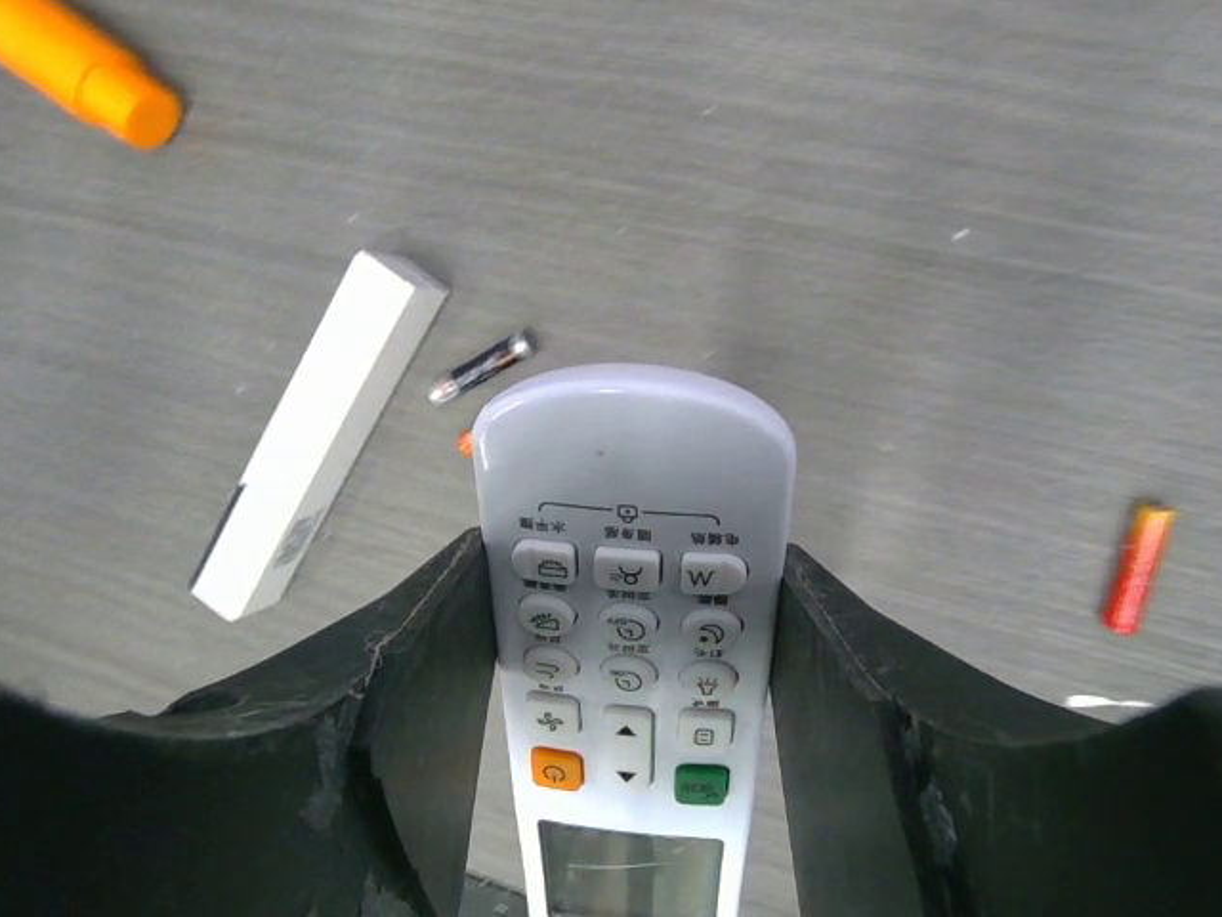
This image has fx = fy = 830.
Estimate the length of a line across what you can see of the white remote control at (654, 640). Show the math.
Actual size: about 3.2 cm
Endpoints: (497, 640), (772, 640)
Apparent size = 772 - 497 = 275 px
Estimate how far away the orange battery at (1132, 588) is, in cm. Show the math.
Actual size: about 4.3 cm
Endpoints: (1119, 633), (1157, 507)
Apparent size = sqrt((1157 - 1119)^2 + (633 - 507)^2) = 132 px
Distance = focal length * actual size / apparent size = 830 * 4.3 / 132 = 27.0 cm
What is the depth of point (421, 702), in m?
0.07
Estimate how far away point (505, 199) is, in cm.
30.0
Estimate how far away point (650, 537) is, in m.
0.12
